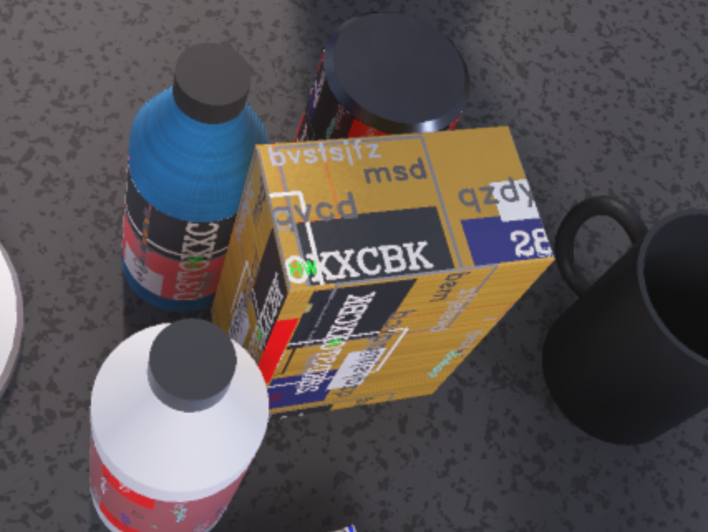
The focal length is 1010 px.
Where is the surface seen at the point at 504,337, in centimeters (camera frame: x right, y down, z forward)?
(8.4, 4.0, 56.1)

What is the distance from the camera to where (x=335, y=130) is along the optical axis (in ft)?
1.61

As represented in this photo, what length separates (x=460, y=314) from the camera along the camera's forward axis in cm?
42.8

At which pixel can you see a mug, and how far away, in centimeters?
(693, 294), 54.4 centimeters

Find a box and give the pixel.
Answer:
[375,262]

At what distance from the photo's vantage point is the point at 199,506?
401 mm

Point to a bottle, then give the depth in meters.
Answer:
(188, 178), 0.416 meters

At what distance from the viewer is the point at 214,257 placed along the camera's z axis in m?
0.47

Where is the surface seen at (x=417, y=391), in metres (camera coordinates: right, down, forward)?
(0.033, 0.065, 0.524)

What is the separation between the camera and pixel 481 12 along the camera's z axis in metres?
0.67

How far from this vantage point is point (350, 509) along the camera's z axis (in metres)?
0.50

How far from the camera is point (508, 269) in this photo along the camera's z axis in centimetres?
39.4

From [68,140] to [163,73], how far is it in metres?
0.07

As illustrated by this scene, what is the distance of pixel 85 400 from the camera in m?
0.49

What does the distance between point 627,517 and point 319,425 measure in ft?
0.56

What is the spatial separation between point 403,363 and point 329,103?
0.423ft
